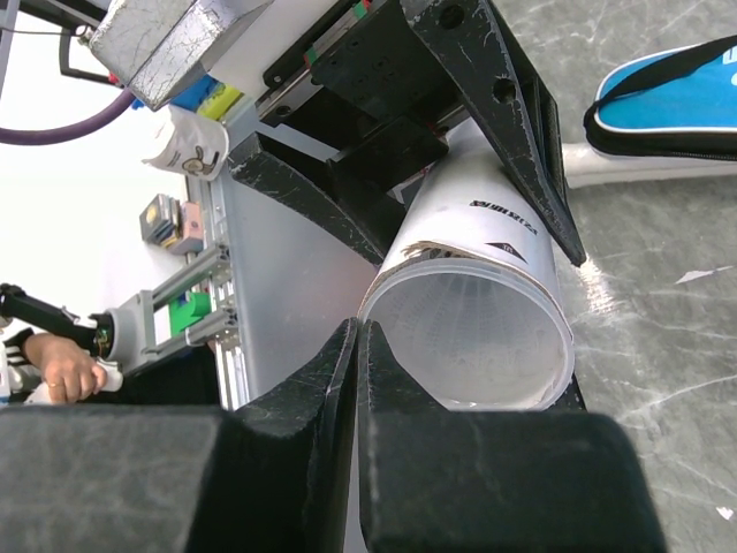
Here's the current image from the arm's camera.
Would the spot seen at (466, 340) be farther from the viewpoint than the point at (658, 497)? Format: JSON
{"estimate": false}
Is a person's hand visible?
Yes, a hand can be seen at the left.
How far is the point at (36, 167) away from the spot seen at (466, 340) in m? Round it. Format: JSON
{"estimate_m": 2.66}
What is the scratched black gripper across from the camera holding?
A white cylindrical container
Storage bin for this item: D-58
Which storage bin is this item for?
D-58
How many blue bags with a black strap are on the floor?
There is one.
